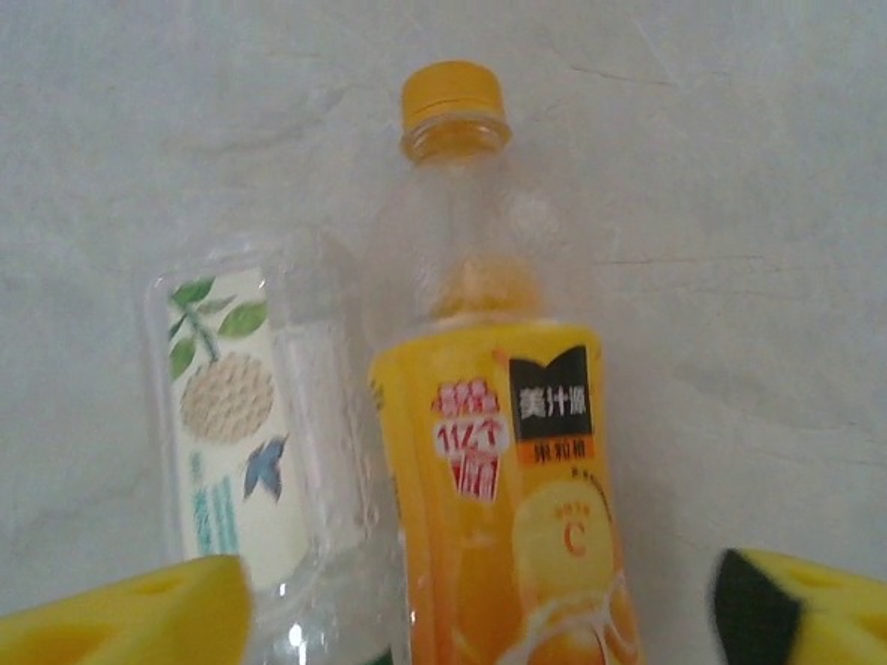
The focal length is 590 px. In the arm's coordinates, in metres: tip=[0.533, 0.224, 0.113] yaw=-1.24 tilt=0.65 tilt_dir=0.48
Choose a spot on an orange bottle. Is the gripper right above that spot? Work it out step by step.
Orange bottle: pixel (502, 495)
Spot straight below the gripper: (499, 553)
Error right in the image ≈ 0.001 m
Error up in the image ≈ 0.012 m
Image right, in the arm's axes = (cos(yaw), sin(yaw)) = (cos(-1.24), sin(-1.24)) = (0.325, -0.946)
Image up, in the arm's axes = (-sin(yaw), cos(yaw)) = (0.946, 0.325)
Move = error right × image right + error up × image up = 0.001 × (0.325, -0.946) + 0.012 × (0.946, 0.325) = (0.012, 0.003) m
Target = tip + move = (0.533, 0.224) + (0.012, 0.003) = (0.545, 0.227) m
Distance to move = √(0.012² + 0.003²) = 0.012 m
Lined up (within 0.02 m)? 0.012 < 0.02, so yes
